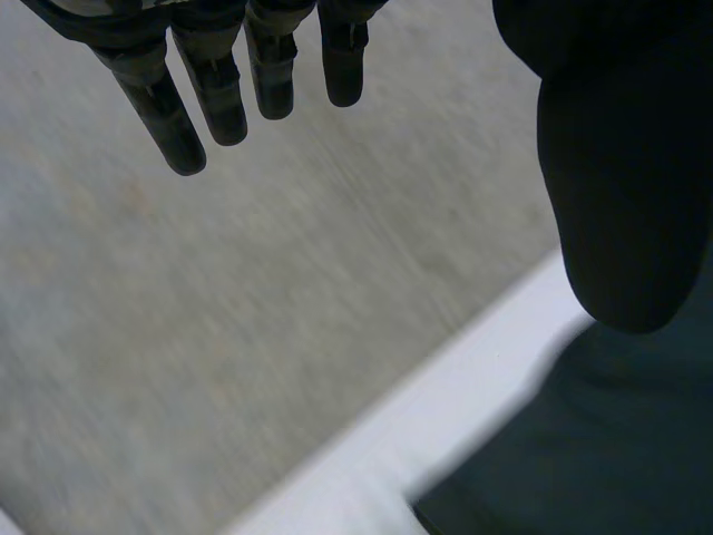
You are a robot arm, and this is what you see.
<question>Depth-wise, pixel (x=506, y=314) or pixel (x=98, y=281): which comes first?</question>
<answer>pixel (x=98, y=281)</answer>
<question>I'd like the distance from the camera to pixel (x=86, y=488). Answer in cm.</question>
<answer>51.9 cm</answer>
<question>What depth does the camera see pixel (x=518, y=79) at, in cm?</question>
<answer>67.8 cm</answer>
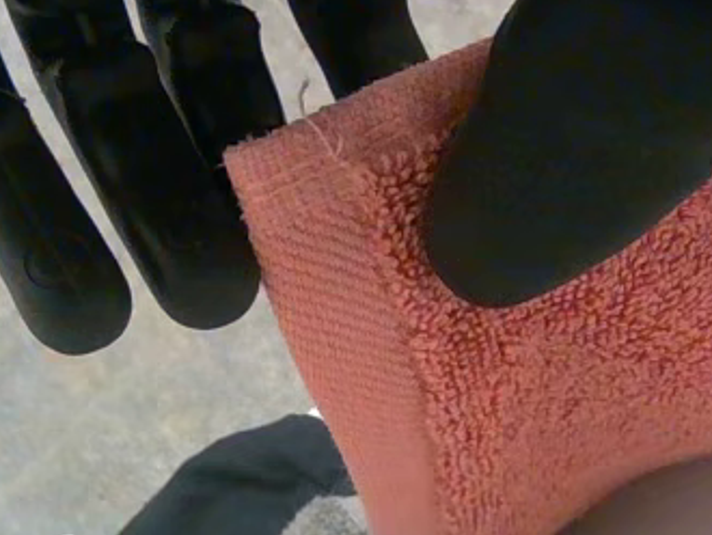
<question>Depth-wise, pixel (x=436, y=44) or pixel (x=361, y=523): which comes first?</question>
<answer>pixel (x=361, y=523)</answer>
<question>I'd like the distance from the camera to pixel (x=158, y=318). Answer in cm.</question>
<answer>62.2 cm</answer>
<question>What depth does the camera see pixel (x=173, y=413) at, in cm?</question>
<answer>62.6 cm</answer>
